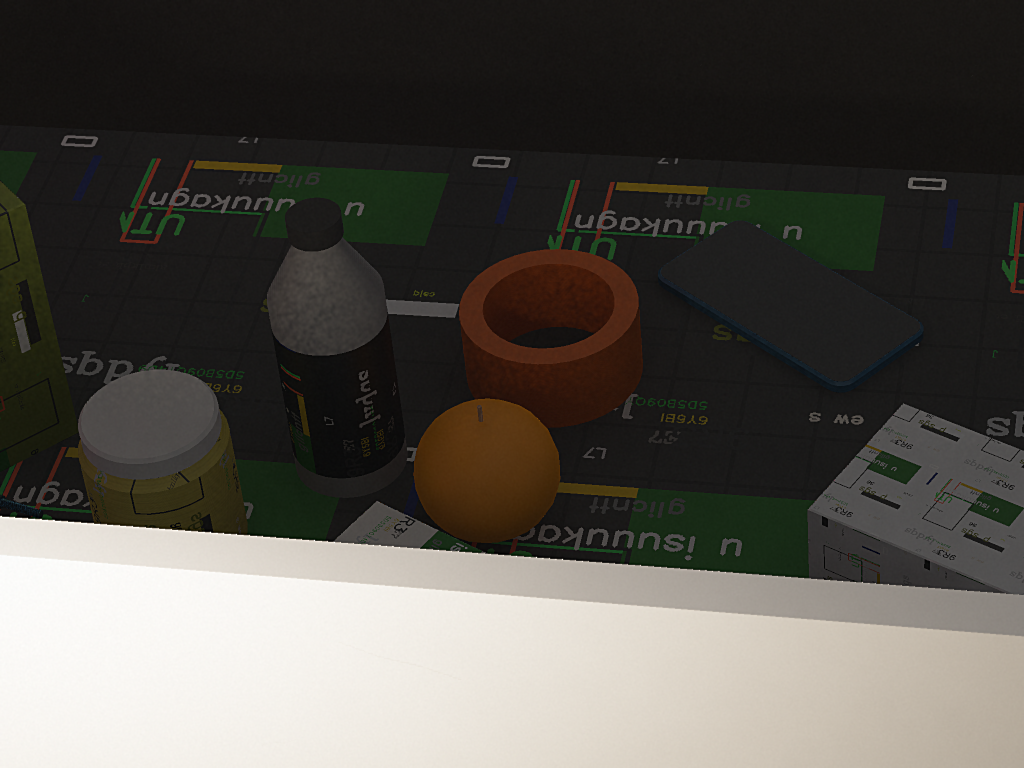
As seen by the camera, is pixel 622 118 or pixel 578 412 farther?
pixel 622 118

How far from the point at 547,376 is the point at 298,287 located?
6.55 inches

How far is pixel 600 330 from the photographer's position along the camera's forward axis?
1690 millimetres

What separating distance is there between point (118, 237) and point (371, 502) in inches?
12.10

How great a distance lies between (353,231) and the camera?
1.857 metres

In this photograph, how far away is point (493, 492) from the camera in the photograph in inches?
62.52

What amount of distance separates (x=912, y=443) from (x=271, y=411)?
0.385m

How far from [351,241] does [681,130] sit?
0.443m

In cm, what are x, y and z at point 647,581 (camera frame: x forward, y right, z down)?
(106.4, 4.8, 7.0)

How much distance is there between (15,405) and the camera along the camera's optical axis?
1.694m

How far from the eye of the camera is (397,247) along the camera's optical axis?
184.1 cm

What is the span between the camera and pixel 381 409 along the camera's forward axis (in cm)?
164.4

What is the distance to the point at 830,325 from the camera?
5.704 ft

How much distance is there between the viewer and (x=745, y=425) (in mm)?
1692

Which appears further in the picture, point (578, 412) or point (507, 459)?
point (578, 412)

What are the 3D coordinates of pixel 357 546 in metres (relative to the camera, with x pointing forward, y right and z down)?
(1.090, -0.056, 0.059)
